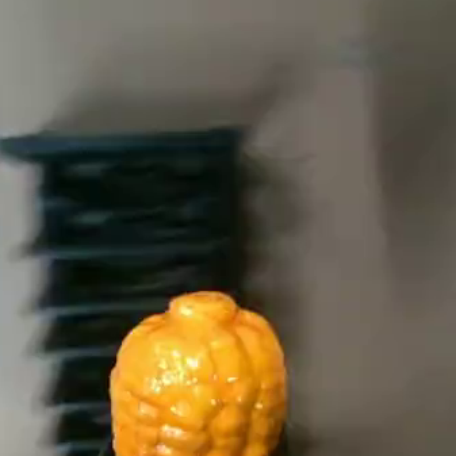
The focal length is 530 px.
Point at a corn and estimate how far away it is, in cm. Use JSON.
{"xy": [198, 379], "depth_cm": 11.1}
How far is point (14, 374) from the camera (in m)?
0.35
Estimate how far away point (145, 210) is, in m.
0.30
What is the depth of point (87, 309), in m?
0.31
